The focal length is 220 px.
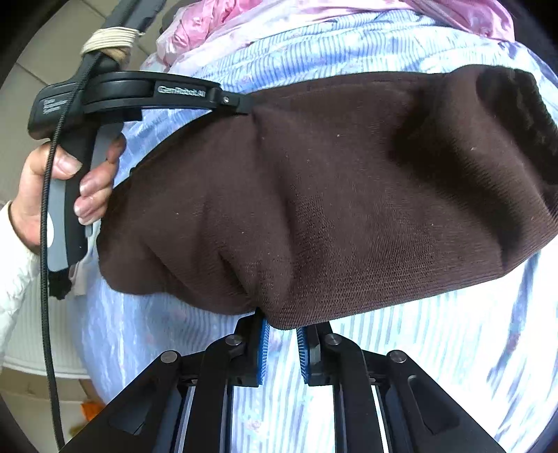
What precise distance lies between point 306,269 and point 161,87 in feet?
0.380

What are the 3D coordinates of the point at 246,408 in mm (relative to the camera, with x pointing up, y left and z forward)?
(-144, 30, 140)

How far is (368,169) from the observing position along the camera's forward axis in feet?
0.393

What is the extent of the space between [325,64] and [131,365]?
49.4cm

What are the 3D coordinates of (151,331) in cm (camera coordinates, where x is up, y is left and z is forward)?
(-11.1, 15.9, 20.9)

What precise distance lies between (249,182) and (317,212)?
0.174ft

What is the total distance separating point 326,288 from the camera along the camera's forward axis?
88 millimetres

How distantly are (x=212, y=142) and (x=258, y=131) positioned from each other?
40 millimetres

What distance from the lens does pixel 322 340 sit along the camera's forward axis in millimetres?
75

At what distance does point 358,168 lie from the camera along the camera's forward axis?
0.121 m

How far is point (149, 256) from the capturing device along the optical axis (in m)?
0.168

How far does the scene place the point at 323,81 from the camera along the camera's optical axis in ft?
0.483

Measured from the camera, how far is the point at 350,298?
86 mm

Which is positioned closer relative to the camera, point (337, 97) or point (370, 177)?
point (370, 177)

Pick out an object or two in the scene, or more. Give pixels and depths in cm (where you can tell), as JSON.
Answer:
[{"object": "pants", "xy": [331, 194], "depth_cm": 11.5}, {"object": "pink quilt", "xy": [209, 31]}, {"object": "striped sheet", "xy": [435, 348], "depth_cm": 10.1}]

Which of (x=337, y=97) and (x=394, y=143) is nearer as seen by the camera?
(x=394, y=143)

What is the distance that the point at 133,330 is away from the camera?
229 millimetres

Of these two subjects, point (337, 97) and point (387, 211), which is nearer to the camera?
point (387, 211)
